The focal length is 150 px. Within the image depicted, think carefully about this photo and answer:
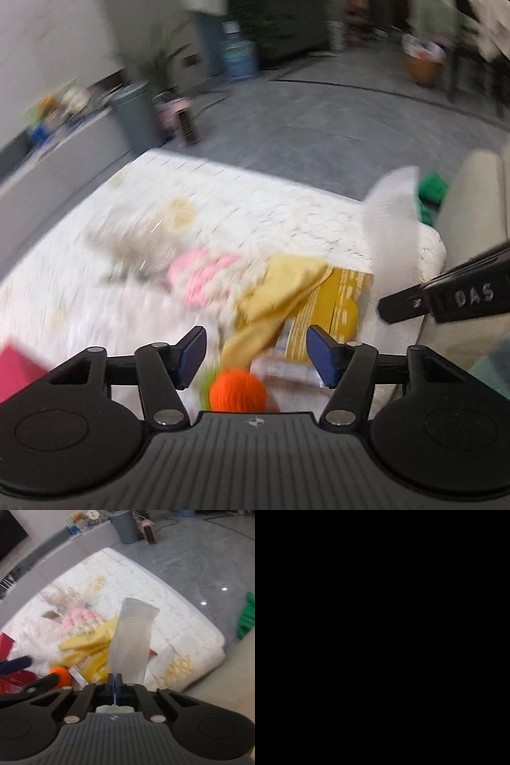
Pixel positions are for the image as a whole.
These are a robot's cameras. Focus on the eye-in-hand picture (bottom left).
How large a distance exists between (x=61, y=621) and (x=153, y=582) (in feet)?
0.737

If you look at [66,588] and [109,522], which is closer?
[66,588]

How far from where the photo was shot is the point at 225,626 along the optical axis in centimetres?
60.8

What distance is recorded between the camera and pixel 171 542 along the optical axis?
1.143m

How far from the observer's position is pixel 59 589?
0.929 ft

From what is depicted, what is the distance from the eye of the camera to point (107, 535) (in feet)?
4.504

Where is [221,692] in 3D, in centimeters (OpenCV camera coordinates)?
(14.6, 8.2, 18.0)

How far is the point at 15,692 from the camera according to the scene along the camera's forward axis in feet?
0.777

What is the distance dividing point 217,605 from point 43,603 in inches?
32.59

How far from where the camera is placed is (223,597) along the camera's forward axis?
68.7 centimetres

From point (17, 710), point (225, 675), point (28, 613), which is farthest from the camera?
point (28, 613)

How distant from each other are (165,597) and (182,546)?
1129 millimetres

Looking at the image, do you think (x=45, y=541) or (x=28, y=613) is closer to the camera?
(x=28, y=613)

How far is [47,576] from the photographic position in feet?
4.625

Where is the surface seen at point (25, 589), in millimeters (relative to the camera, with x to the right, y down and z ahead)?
(-1183, -587, 1370)

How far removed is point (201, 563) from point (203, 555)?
12.1 centimetres

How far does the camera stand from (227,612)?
0.638m
